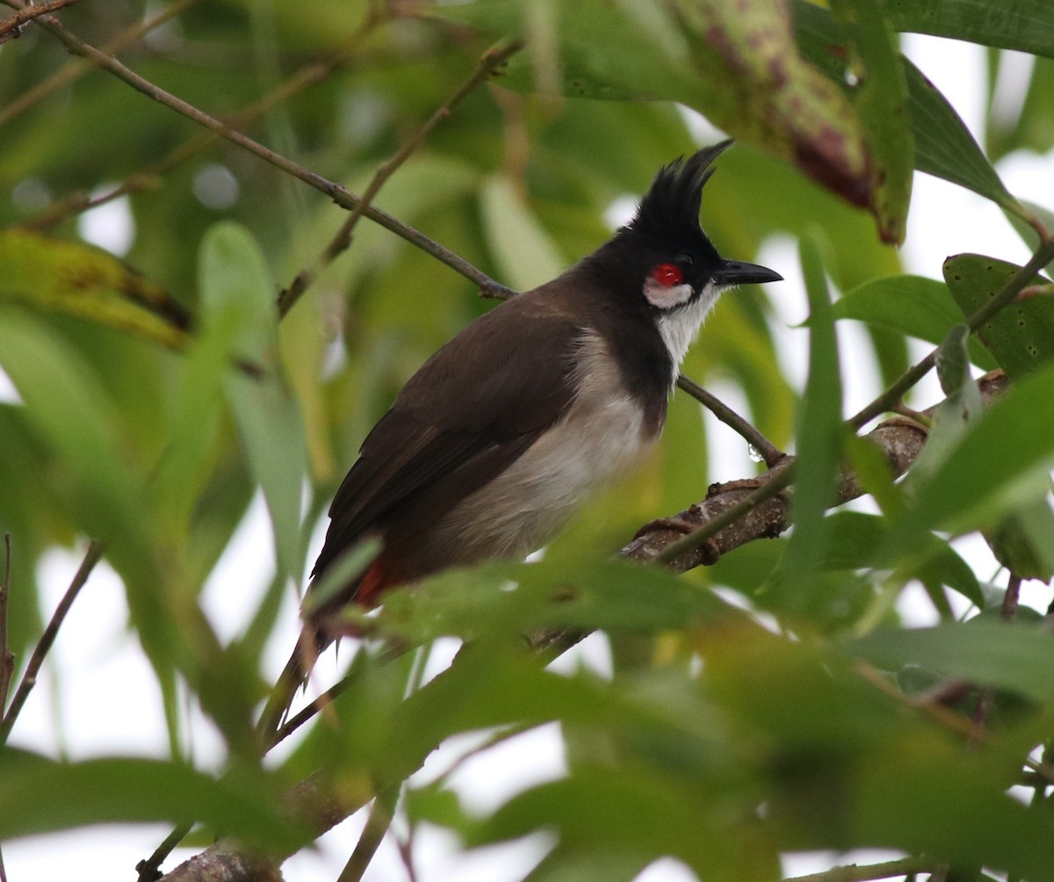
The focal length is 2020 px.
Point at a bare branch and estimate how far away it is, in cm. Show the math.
Pixel: (776, 503)
Opposite edges: (624, 554), (1007, 386)
Size in the image = sqrt((1007 - 624)**2 + (554 - 386)**2) = 418 px
Actual size ~ 9.7 cm
Depth = focal length * actual size / size in the image = 2020 * 9.7 / 418 = 46.9 cm
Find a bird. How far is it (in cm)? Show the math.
Pixel: (531, 406)
Opposite edges: (286, 667), (729, 144)
Size in the image = sqrt((729 - 286)**2 + (667 - 144)**2) = 685 px
Actual size ~ 19.2 cm
Depth = focal length * actual size / size in the image = 2020 * 19.2 / 685 = 56.6 cm
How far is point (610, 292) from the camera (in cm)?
61.5
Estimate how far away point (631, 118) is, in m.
0.608
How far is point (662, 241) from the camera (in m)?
0.616
